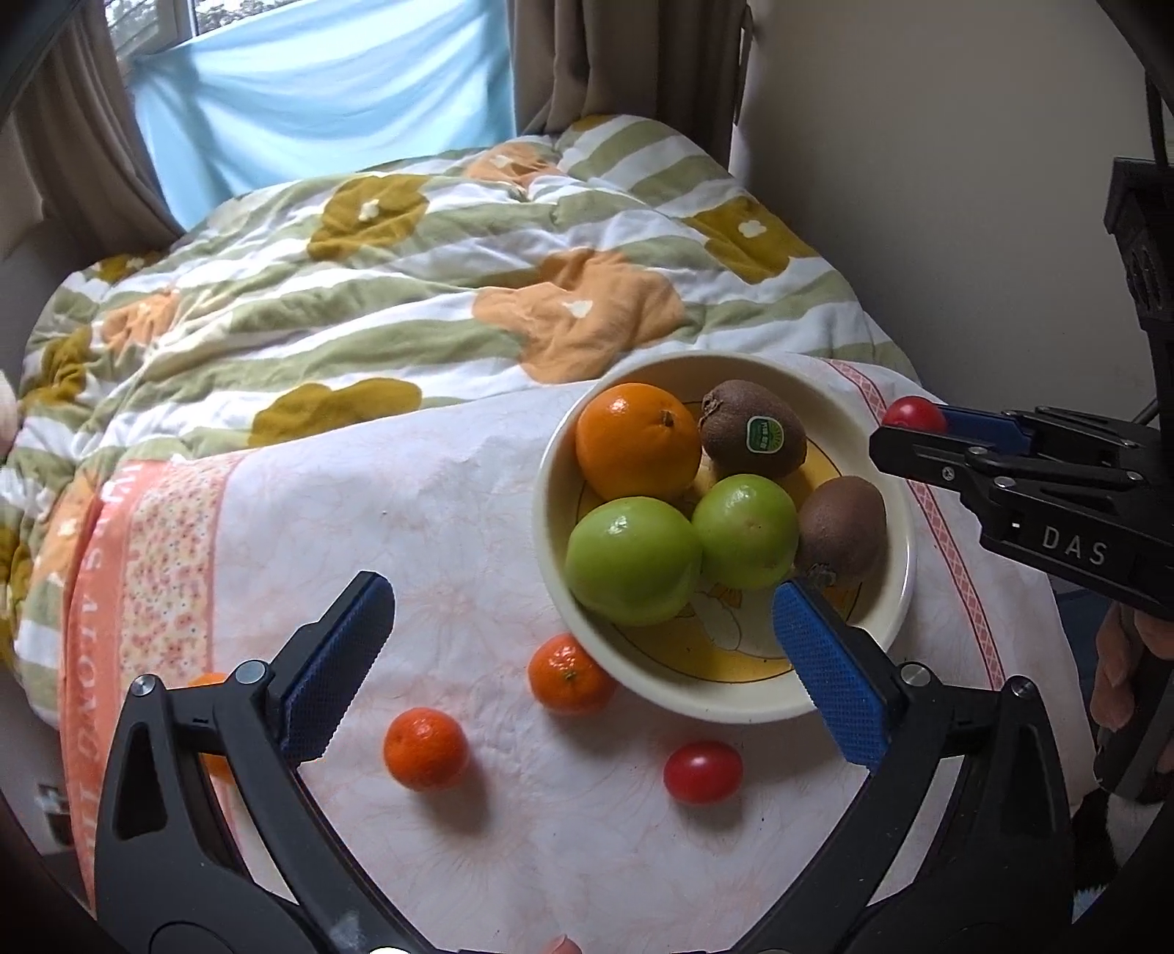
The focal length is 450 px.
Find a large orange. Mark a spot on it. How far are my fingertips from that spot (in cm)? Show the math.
Where the fingertips would meet: at (584, 566), depth: about 13.1 cm
Large orange: at (637, 442), depth: about 19.3 cm
Ahead = object depth - fingertip depth = 19.3 - 13.1 = 6.2 cm
Right of the fingertips: about 2.3 cm
Down from the fingertips: about -3.7 cm
Straight-line distance = sqrt(ahead^2 + right^2 + down^2) = sqrt(6.2^2 + 2.3^2 + (-3.7)^2) = 7.6 cm
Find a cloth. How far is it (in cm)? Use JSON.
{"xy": [328, 100], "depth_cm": 82.5}
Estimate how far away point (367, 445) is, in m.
0.258
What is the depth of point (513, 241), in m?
0.631
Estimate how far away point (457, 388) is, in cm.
50.5
